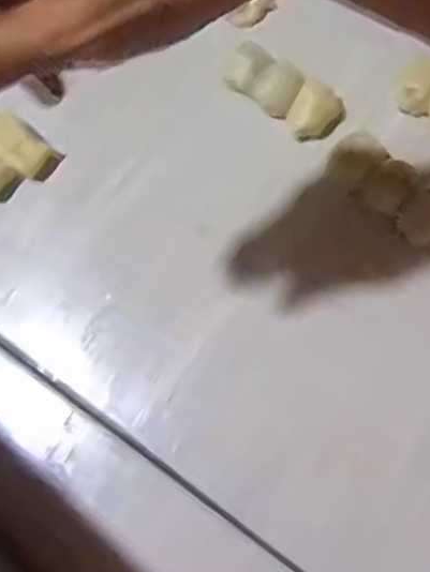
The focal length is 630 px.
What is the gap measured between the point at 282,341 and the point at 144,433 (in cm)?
10.2

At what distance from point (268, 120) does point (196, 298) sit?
0.14 metres

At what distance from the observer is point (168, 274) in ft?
1.40

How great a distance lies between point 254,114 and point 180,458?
23.7 cm

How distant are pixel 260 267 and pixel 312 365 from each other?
0.235ft

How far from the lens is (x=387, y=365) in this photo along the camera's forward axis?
0.41 m

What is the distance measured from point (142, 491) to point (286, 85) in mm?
288

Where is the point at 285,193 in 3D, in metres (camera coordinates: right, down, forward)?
(0.050, -0.065, 0.438)

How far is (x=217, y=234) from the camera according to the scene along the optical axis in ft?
1.40

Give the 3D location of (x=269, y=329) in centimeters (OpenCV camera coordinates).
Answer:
(3.6, 2.7, 41.9)

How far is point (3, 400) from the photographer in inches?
17.12

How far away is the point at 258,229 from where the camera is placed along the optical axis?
43.2 centimetres

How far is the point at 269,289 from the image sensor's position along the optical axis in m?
0.42

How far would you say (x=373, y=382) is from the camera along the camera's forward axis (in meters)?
0.41

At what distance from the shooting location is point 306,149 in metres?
0.45

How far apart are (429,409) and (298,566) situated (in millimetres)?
119

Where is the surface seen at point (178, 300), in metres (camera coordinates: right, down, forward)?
(-0.023, 0.008, 0.425)

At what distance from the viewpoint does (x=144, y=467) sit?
0.41 m
